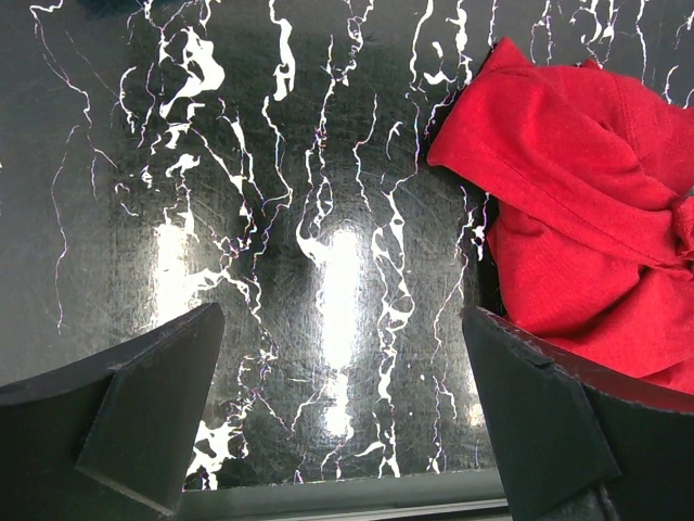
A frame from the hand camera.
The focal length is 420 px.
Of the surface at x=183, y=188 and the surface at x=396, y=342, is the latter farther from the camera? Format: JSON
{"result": true}

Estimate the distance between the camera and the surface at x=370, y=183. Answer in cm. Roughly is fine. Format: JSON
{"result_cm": 30}

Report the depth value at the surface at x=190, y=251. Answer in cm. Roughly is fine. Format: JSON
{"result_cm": 28}

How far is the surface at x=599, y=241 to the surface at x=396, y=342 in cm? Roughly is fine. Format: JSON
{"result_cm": 16}

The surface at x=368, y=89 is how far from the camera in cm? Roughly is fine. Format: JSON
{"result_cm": 29}

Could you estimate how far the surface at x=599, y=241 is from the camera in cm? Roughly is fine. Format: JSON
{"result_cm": 30}

